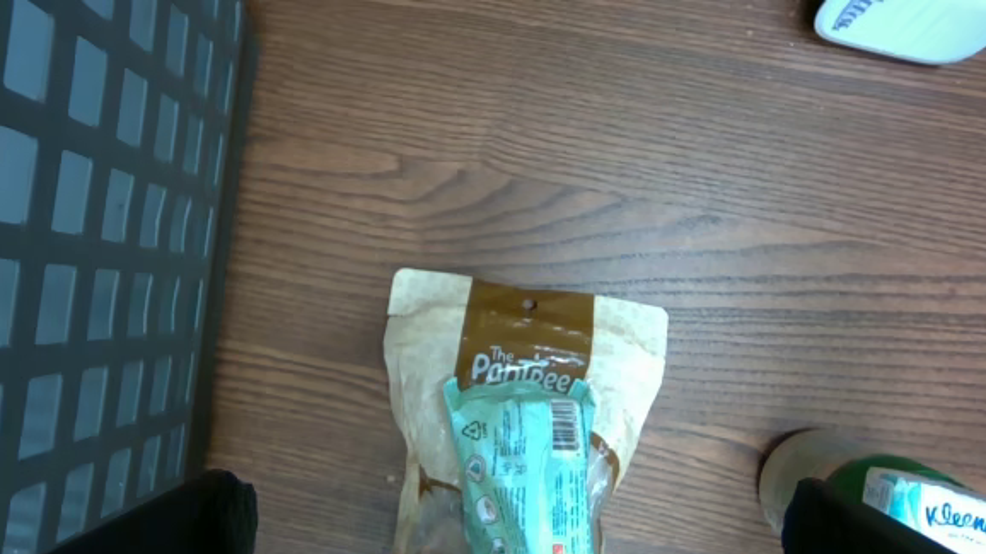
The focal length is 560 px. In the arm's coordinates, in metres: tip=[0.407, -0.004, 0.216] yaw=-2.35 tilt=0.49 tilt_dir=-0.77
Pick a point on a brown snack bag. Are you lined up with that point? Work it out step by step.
Brown snack bag: at (483, 333)
Going straight down, the gripper lands at: (513, 389)
Offset right in the picture ≈ -0.016 m
Offset up in the picture ≈ 0.028 m
Picture right, in the arm's axes = (cos(yaw), sin(yaw)) = (cos(-2.35), sin(-2.35)) = (-0.703, -0.711)
Picture up, in the arm's axes = (-sin(yaw), cos(yaw)) = (0.711, -0.703)
Move = offset right × picture right + offset up × picture up = -0.016 × (-0.703, -0.711) + 0.028 × (0.711, -0.703) = (0.031, -0.008) m
Target = tip + move = (0.407, -0.004) + (0.031, -0.008) = (0.438, -0.012) m
Length of the move = √(0.031² + (-0.008)²) = 0.032 m
Lined up (within 0.02 m)? 0.032 ≥ 0.02, so no
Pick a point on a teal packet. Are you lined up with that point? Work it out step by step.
Teal packet: at (521, 425)
Going straight down, the gripper lands at: (513, 389)
Offset right in the picture ≈ 0.003 m
Offset up in the picture ≈ -0.016 m
Picture right, in the arm's axes = (cos(yaw), sin(yaw)) = (cos(-2.35), sin(-2.35)) = (-0.703, -0.711)
Picture up, in the arm's axes = (-sin(yaw), cos(yaw)) = (0.711, -0.703)
Move = offset right × picture right + offset up × picture up = 0.003 × (-0.703, -0.711) + (-0.016) × (0.711, -0.703) = (-0.013, 0.009) m
Target = tip + move = (0.407, -0.004) + (-0.013, 0.009) = (0.394, 0.005) m
Length of the move = √((-0.013)² + 0.009²) = 0.016 m
Lined up (within 0.02 m)? 0.016 < 0.02, so yes
